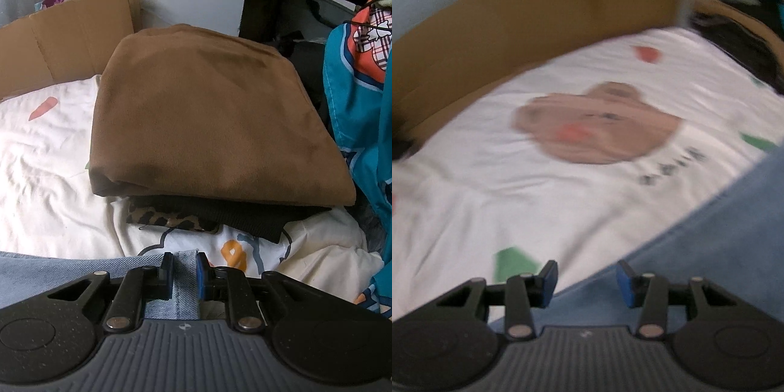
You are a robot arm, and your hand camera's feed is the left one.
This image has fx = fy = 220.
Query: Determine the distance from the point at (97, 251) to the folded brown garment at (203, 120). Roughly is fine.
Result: 16 centimeters
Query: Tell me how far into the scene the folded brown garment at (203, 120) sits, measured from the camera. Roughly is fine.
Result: 20 centimeters
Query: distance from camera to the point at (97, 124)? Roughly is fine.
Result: 18 centimeters
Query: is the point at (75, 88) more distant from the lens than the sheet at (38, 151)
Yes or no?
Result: yes
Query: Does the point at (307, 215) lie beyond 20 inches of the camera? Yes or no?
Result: no
